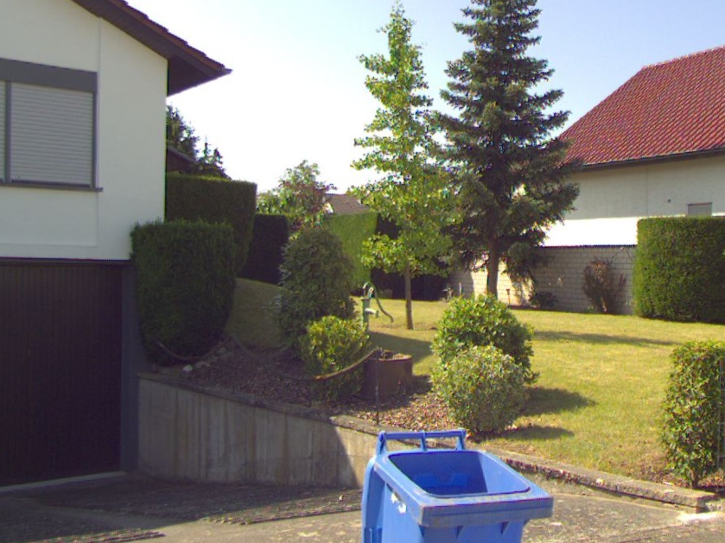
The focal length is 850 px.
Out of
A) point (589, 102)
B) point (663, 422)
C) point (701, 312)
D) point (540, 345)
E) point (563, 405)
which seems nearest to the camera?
point (663, 422)

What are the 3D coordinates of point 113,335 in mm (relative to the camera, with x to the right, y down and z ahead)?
(-3817, 939, 13153)

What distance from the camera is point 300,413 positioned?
29.6 feet

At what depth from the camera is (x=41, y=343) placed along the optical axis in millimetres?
12562

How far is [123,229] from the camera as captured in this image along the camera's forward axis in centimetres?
1280

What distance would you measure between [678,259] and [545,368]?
27.5 feet

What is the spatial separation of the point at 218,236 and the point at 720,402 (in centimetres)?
844

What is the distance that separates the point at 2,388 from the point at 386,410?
252 inches

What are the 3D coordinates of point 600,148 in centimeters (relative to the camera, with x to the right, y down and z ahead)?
(686, -341, 2436)

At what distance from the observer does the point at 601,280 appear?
66.2 feet

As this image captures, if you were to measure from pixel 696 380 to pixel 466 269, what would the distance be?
65.7 feet

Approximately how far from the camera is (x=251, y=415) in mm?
9986

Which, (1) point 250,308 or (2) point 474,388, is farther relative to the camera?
(1) point 250,308

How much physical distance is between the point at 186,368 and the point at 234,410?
2276 mm

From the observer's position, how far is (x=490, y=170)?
71.6 feet

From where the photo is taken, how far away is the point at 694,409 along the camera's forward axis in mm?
5914

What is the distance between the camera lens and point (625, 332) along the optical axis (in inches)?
510

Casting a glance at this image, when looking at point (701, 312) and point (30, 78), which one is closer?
point (30, 78)

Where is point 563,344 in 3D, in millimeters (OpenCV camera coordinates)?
(2766, 967, 11630)

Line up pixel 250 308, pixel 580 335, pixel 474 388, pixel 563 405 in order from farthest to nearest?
1. pixel 250 308
2. pixel 580 335
3. pixel 563 405
4. pixel 474 388

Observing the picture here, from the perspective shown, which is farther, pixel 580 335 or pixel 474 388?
pixel 580 335

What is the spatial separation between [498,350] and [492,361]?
0.37 ft

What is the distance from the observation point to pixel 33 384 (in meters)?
12.5
